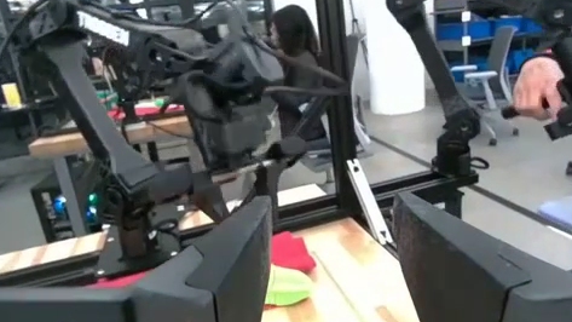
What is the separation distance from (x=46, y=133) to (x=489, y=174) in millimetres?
2884

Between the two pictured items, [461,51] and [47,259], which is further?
[461,51]

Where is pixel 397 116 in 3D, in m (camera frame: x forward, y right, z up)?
(4.854, 1.394, 0.556)

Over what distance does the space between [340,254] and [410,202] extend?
52.4 centimetres

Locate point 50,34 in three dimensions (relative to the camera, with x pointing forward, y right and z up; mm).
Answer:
(554, -336, 181)

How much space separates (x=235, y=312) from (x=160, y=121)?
1.80m

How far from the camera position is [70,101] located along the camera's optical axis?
1.898 feet

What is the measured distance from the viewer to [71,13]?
0.53 m

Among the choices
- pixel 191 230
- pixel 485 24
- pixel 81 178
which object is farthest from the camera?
pixel 485 24

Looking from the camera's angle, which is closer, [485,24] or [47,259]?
[47,259]

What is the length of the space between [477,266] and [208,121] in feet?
1.35

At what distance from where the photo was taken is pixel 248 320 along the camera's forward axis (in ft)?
0.26

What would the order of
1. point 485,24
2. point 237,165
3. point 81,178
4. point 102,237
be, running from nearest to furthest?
1. point 237,165
2. point 102,237
3. point 81,178
4. point 485,24

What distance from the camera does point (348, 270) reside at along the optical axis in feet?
1.85

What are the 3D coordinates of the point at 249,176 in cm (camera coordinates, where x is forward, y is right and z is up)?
(48.3, -4.4, -1.8)

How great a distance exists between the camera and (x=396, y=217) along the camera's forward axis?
0.10 metres

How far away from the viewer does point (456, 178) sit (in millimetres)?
764

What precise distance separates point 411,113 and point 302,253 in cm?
473.2

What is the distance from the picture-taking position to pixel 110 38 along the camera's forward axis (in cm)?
51.3

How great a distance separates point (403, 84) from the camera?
485.2 cm

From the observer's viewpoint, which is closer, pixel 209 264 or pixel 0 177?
pixel 209 264

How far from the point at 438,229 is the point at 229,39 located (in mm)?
410

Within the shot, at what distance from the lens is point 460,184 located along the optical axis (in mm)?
764
